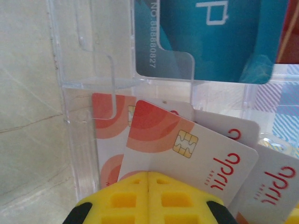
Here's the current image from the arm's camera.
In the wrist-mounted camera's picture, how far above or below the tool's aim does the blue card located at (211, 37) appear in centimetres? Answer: 6.7 cm up
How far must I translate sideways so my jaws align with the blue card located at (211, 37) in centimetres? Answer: 2.6 cm to the right
